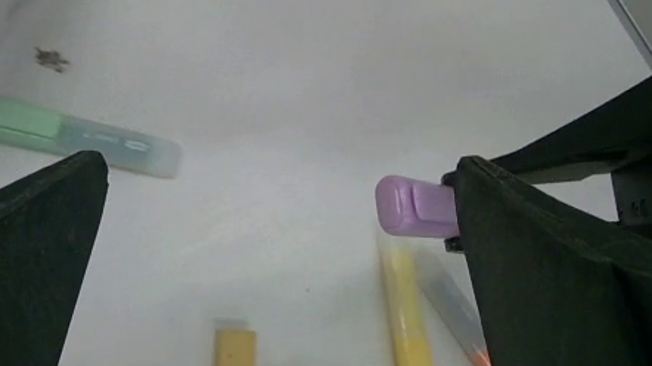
Lateral shift needed to align the end effector with the mint-green highlighter at (3, 120)? Use cm. Leave out the unit. Count right as positive.
-16.6
How deep is the lilac highlighter at (413, 208) relative to the fingertips, in the gripper's pointing direction? Use cm. Leave out the unit.
2.9
Tell me whether the jaws would still fall short of the mint-green highlighter at (3, 120) once pushed 20 centimetres along their axis. Answer yes or no.
no
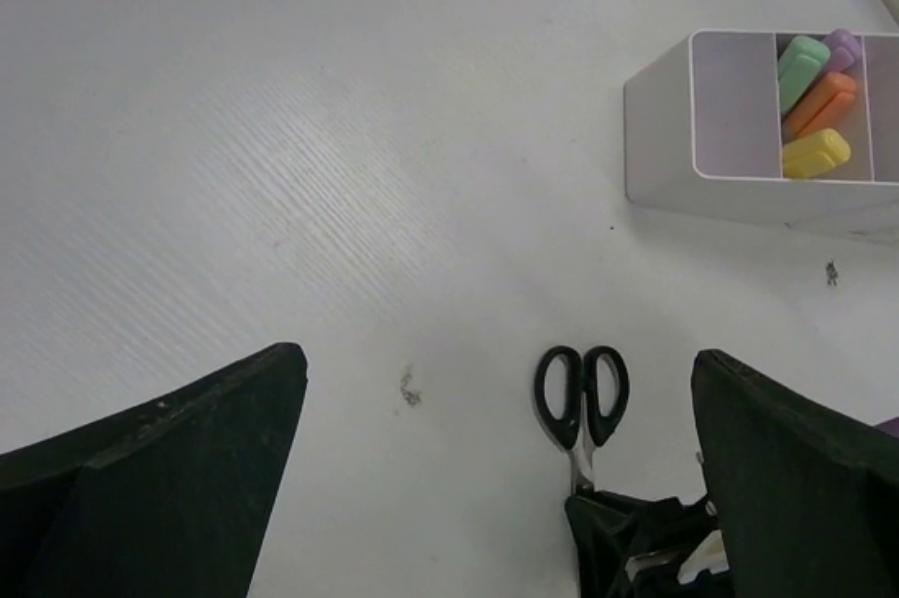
Lateral shift needed to align the end effector with the black-handled scissors? Use cm. Leave out the unit. Count right as positive.
4.3
How deep is the yellow highlighter at (811, 156) relative to the fingertips, in the gripper's pointing direction? Use cm. Leave out the unit.
19.9
Tell me whether the jaws would still fall short of the purple highlighter at (844, 45) once pushed 50 centimetres along their axis. Answer yes or no.
no
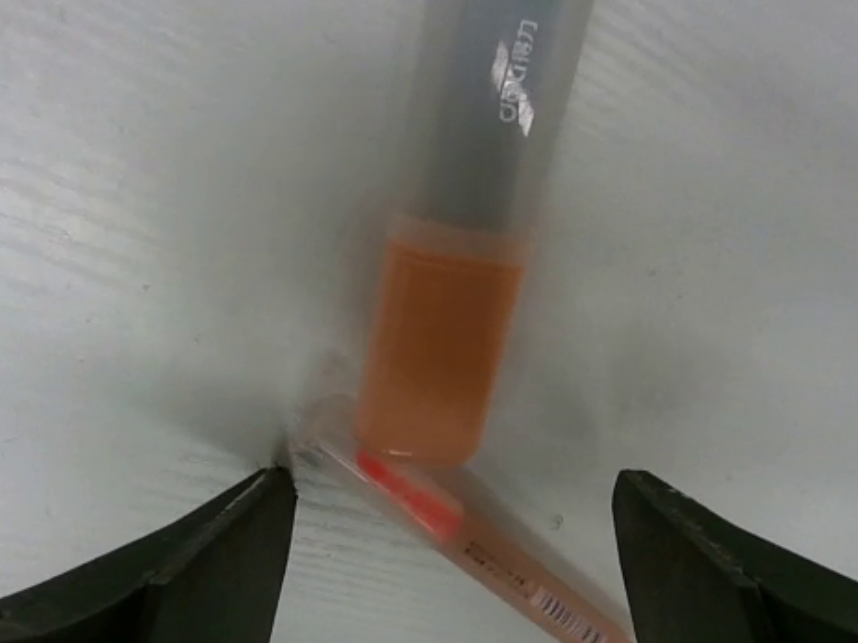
Lateral shift needed to align the end effector with the orange highlighter at (506, 0)? Use cm. Leave out the unit. Positive means right.
0.8
How deep is the orange highlighter at (506, 0) relative to the fingertips, in the gripper's pointing direction? Use cm. Leave out the unit.
3.4
